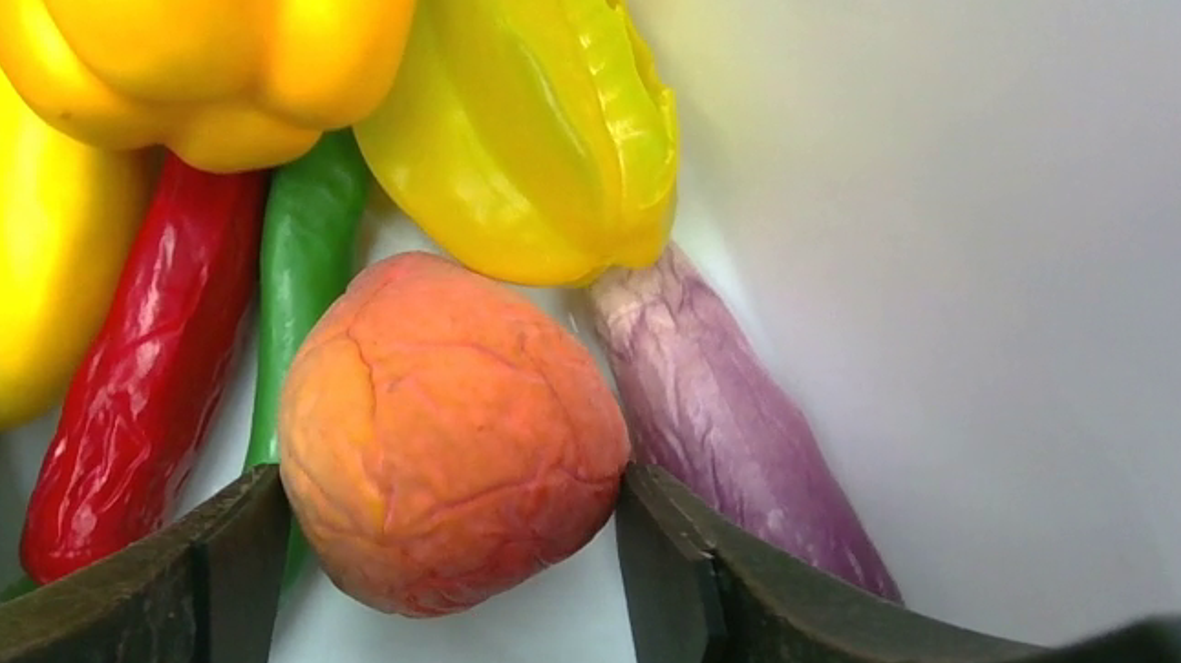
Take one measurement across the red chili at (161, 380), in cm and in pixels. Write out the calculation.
Physical size ~ 2.7 cm
Opposite edges: (89, 350), (218, 405)
Size in the image = sqrt((218 - 89)**2 + (405 - 350)**2) = 140 px
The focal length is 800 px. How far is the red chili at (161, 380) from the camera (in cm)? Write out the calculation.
Distance = focal length * physical size / size in the image = 800 * 2.7 / 140 = 15.4 cm
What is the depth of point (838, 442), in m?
0.172
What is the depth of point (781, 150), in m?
0.173
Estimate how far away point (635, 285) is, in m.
0.165
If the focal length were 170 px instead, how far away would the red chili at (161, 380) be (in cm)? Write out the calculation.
Distance = focal length * physical size / size in the image = 170 * 2.7 / 140 = 3.3 cm
